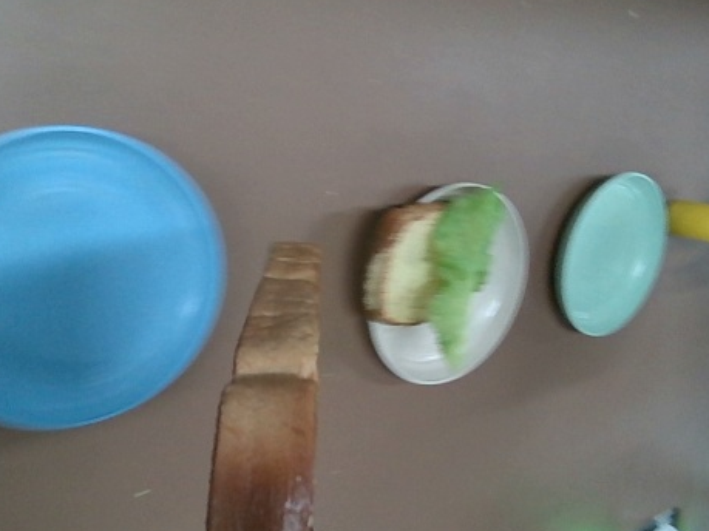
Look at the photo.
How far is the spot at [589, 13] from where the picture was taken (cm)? 64.4
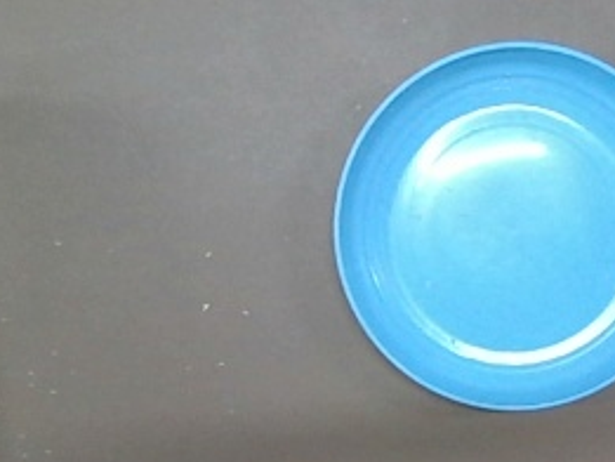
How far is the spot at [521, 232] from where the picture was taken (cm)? 50.4
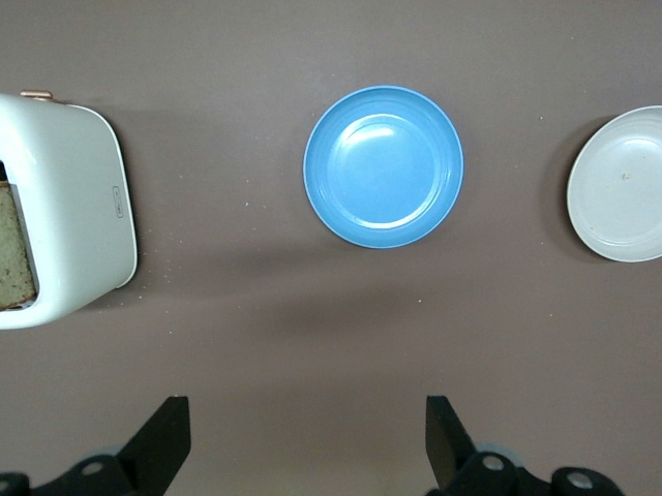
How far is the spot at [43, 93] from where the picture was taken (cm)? 45.2
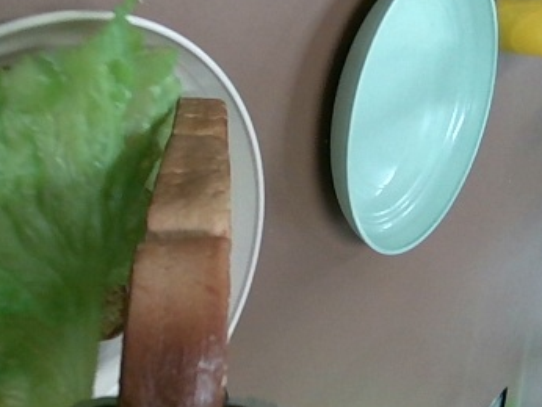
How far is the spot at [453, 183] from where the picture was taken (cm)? 48.3
